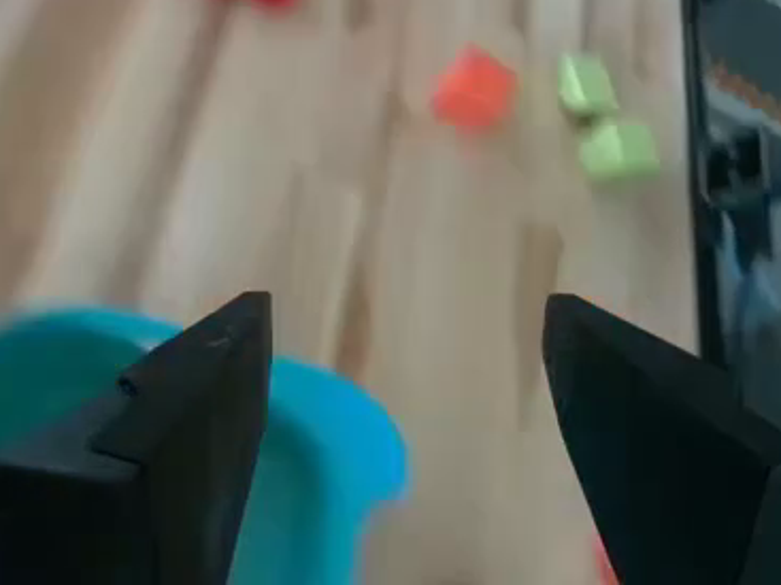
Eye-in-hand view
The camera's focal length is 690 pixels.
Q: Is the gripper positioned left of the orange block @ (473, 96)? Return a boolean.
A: True
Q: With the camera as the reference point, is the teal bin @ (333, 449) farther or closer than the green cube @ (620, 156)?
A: Closer.
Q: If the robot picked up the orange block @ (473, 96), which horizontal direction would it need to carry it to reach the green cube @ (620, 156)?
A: Right.
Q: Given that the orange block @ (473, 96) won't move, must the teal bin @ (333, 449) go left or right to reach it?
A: Right.
